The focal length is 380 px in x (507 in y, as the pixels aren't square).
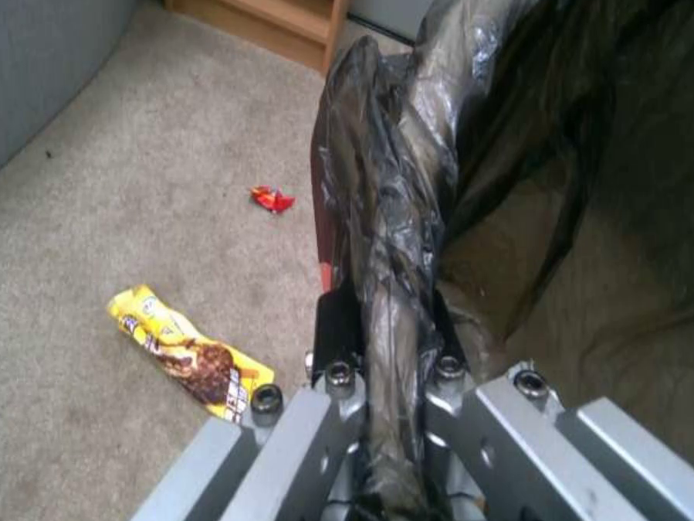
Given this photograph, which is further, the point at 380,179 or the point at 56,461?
the point at 56,461

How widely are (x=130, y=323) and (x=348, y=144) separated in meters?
0.41

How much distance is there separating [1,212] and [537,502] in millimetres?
638

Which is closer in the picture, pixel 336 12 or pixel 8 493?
pixel 8 493

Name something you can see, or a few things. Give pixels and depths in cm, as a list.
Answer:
- yellow snack wrapper (191,353): 45.0 cm

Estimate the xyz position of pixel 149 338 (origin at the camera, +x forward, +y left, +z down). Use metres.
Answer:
(0.442, 0.232, 0.069)

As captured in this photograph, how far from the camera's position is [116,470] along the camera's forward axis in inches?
14.69

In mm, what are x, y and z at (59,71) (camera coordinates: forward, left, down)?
(584, 446, -219)

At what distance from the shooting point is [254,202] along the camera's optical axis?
2.101 ft

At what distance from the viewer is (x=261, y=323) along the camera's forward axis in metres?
0.52

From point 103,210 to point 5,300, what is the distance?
145 mm

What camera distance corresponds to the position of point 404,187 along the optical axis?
121 mm

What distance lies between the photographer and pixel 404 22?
3.883 feet

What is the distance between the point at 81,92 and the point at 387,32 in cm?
86.7

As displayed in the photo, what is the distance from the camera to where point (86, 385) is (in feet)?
1.33

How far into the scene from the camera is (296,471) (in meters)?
0.07

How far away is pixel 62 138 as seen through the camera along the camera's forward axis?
0.58 meters

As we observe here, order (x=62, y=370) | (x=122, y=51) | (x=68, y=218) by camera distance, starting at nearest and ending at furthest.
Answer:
(x=62, y=370) < (x=68, y=218) < (x=122, y=51)
